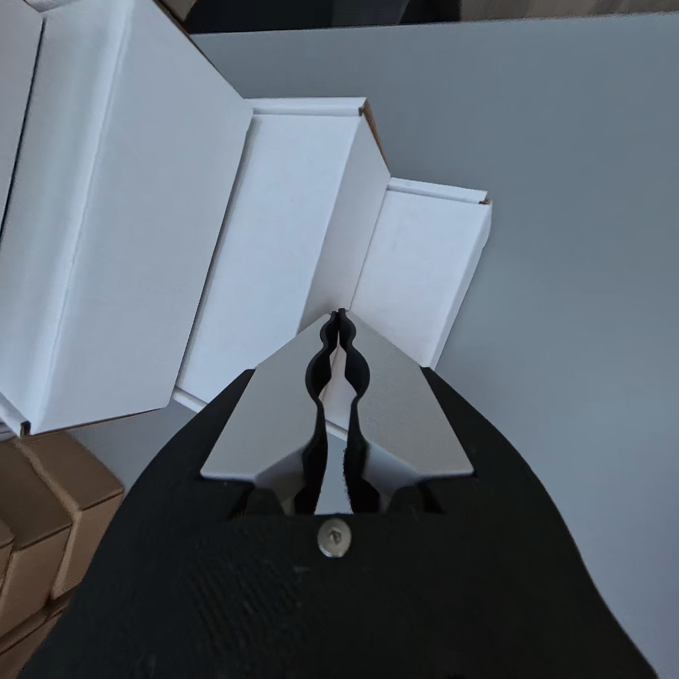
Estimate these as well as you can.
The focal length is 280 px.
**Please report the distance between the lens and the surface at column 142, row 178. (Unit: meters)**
The depth is 0.106 meters.

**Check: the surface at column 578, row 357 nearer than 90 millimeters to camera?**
No

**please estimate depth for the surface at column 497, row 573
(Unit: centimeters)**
Roughly 4.6 centimeters from the viewpoint.

